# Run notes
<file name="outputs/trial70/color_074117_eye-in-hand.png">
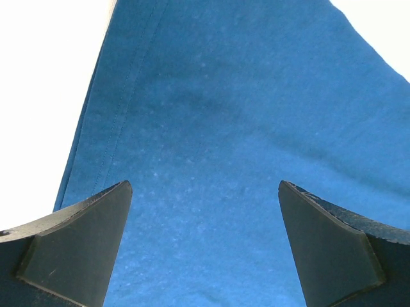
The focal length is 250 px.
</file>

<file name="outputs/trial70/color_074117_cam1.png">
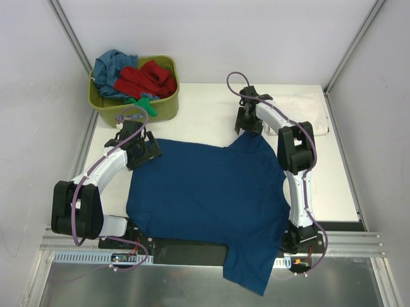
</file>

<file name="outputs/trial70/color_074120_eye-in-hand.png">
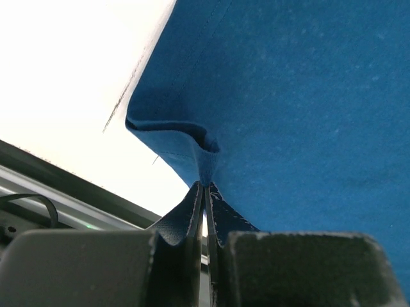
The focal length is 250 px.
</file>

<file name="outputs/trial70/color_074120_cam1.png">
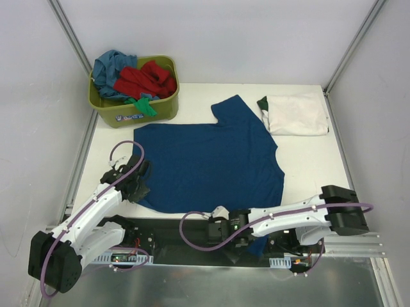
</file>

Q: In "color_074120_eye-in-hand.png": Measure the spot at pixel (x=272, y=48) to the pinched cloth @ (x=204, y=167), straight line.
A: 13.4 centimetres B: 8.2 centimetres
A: B: 8.2 centimetres
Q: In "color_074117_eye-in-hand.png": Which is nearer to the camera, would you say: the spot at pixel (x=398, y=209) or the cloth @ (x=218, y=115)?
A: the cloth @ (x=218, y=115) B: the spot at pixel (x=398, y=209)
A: A: the cloth @ (x=218, y=115)
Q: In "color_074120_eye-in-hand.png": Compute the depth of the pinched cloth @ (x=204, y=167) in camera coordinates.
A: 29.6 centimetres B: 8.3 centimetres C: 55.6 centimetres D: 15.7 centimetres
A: D: 15.7 centimetres
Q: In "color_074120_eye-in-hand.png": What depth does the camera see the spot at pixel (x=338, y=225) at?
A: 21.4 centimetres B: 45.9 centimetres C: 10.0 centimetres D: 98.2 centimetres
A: A: 21.4 centimetres
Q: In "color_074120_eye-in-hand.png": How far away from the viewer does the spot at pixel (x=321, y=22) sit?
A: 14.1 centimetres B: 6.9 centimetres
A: A: 14.1 centimetres
